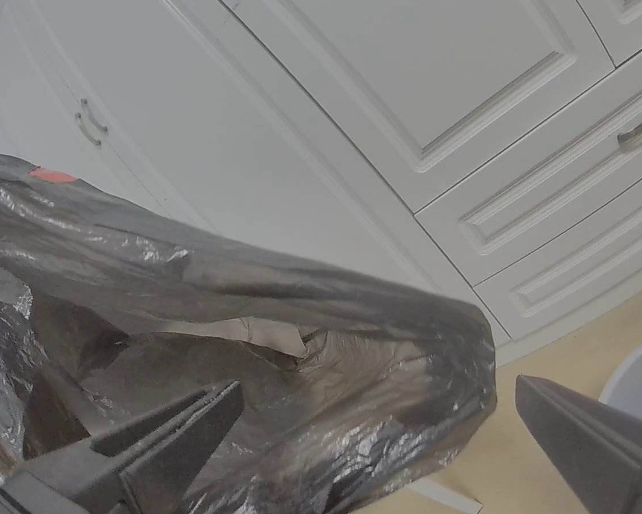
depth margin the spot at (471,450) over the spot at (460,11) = 22.7 cm
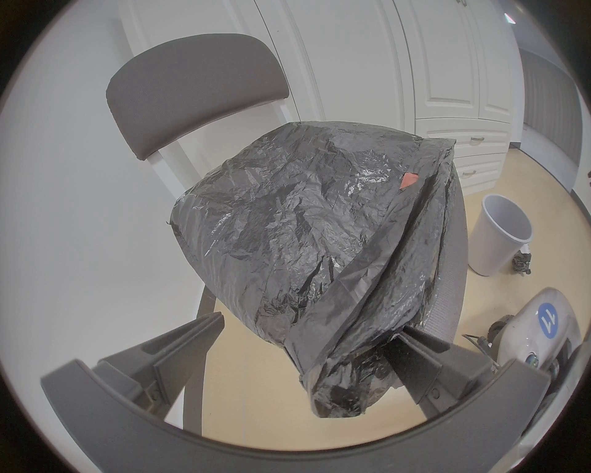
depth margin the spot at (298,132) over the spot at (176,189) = 3.7 cm
